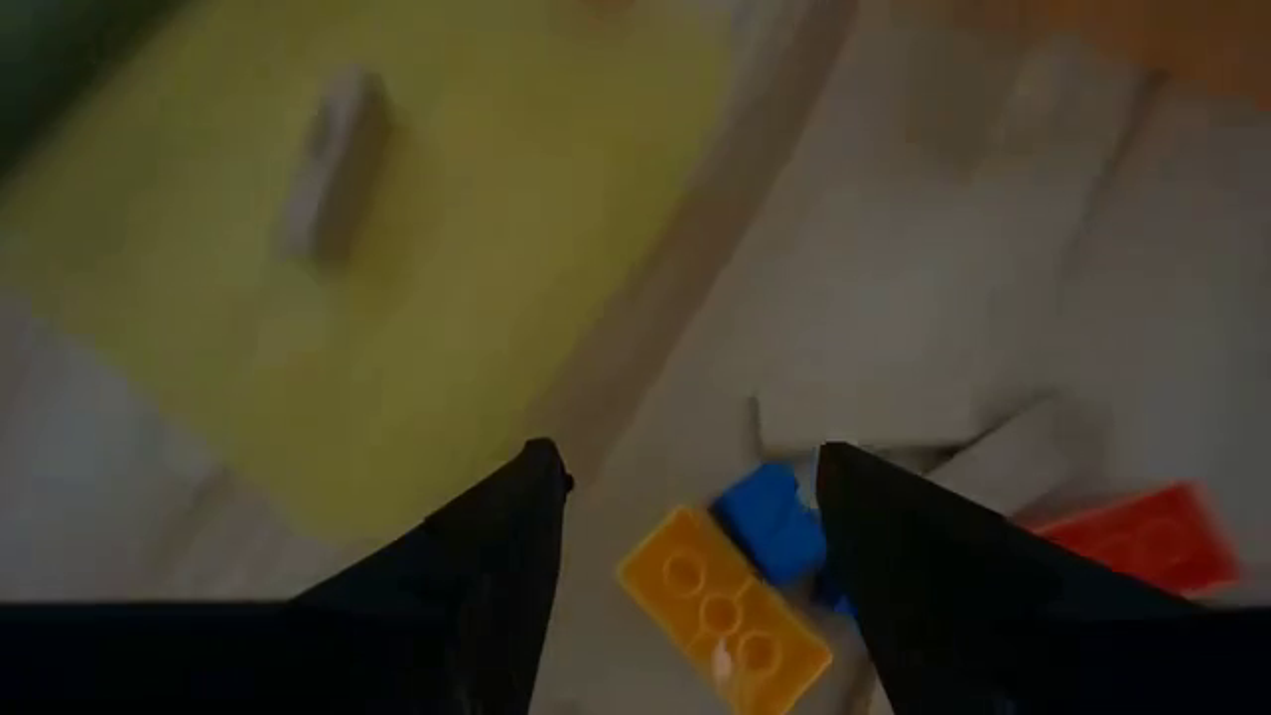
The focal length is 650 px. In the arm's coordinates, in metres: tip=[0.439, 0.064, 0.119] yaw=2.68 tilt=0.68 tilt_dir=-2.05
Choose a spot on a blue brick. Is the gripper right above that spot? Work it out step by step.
Blue brick: at (773, 521)
Spot straight below the gripper: (670, 525)
Error right in the image ≈ 0.031 m
Error up in the image ≈ 0.001 m
Image right, in the arm's axes = (cos(yaw), sin(yaw)) = (cos(2.68), sin(2.68)) = (-0.895, 0.445)
Image up, in the arm's axes = (-sin(yaw), cos(yaw)) = (-0.445, -0.895)
Move = error right * image right + error up * image up = 0.031 * (-0.895, 0.445) + 0.001 * (-0.445, -0.895) = (-0.028, 0.013) m
Goal = tip + move = (0.439, 0.064) + (-0.028, 0.013) = (0.411, 0.077) m
Distance to move = sqrt((-0.028)^2 + 0.013^2) = 0.031 m
Lined up (within 0.02 m)? 0.031 >= 0.02, so no
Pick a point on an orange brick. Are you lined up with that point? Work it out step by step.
Orange brick: at (725, 608)
Spot straight below the gripper: (670, 525)
Error right in the image ≈ 0.016 m
Error up in the image ≈ -0.024 m
Image right, in the arm's axes = (cos(yaw), sin(yaw)) = (cos(2.68), sin(2.68)) = (-0.895, 0.445)
Image up, in the arm's axes = (-sin(yaw), cos(yaw)) = (-0.445, -0.895)
Move = error right * image right + error up * image up = 0.016 * (-0.895, 0.445) + (-0.024) * (-0.445, -0.895) = (-0.004, 0.029) m
Goal = tip + move = (0.439, 0.064) + (-0.004, 0.029) = (0.435, 0.093) m
Distance to move = sqrt((-0.004)^2 + 0.029^2) = 0.029 m
Lined up (within 0.02 m)? 0.029 >= 0.02, so no
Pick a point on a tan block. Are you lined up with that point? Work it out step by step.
Tan block: at (326, 169)
Spot straight below the gripper: (670, 525)
Error right in the image ≈ -0.122 m
Error up in the image ≈ 0.125 m
Image right, in the arm's axes = (cos(yaw), sin(yaw)) = (cos(2.68), sin(2.68)) = (-0.895, 0.445)
Image up, in the arm's axes = (-sin(yaw), cos(yaw)) = (-0.445, -0.895)
Move = error right * image right + error up * image up = -0.122 * (-0.895, 0.445) + 0.125 * (-0.445, -0.895) = (0.054, -0.166) m
Goal = tip + move = (0.439, 0.064) + (0.054, -0.166) = (0.493, -0.102) m
Distance to move = sqrt(0.054^2 + (-0.166)^2) = 0.175 m
Lined up (within 0.02 m)? 0.175 >= 0.02, so no
